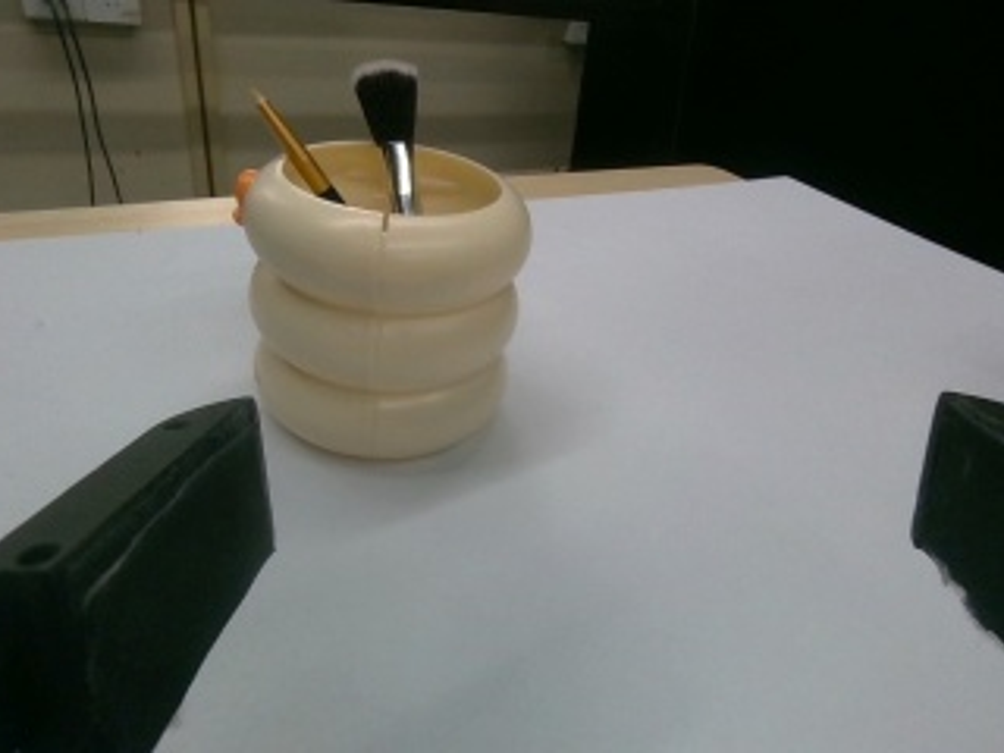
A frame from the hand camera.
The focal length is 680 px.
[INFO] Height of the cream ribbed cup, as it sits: 98 mm
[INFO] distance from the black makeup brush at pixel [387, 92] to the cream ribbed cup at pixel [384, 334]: 99 mm
